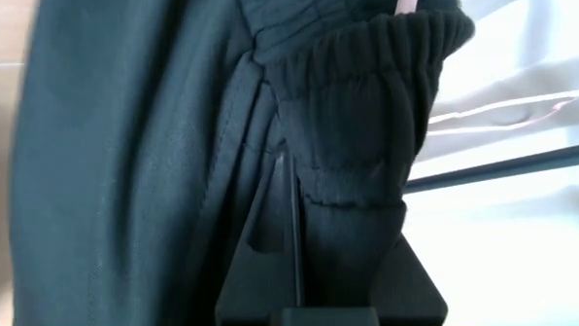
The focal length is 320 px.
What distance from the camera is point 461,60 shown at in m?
0.612

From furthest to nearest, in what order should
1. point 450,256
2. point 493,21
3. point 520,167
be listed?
point 450,256
point 493,21
point 520,167

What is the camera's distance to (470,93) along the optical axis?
61.7 centimetres

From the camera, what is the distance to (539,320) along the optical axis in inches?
24.40

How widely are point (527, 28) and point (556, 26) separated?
0.036m

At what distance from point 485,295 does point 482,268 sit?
0.067 metres

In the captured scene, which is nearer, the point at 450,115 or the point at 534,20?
the point at 534,20

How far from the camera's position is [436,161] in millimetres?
687

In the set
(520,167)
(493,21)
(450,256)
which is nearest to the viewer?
(520,167)

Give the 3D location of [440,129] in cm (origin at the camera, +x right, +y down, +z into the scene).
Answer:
(32.4, -7.1, 67.4)

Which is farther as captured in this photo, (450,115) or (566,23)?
(450,115)

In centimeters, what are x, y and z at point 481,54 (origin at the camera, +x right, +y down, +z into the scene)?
(35.5, -19.9, 58.0)

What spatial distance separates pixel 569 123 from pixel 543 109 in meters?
0.041

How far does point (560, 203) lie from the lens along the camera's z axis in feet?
1.787

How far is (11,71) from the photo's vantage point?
38.53 inches

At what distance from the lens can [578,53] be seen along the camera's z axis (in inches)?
18.63

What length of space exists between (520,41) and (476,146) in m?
0.195

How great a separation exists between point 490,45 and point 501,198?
11.51 inches

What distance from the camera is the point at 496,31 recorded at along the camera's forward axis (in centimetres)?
54.5

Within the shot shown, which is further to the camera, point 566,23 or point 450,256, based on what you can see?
point 450,256

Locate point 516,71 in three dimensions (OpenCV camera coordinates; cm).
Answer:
(39.4, -15.9, 54.4)

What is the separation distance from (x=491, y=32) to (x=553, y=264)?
0.439 metres

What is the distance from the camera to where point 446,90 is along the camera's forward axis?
2.145 ft
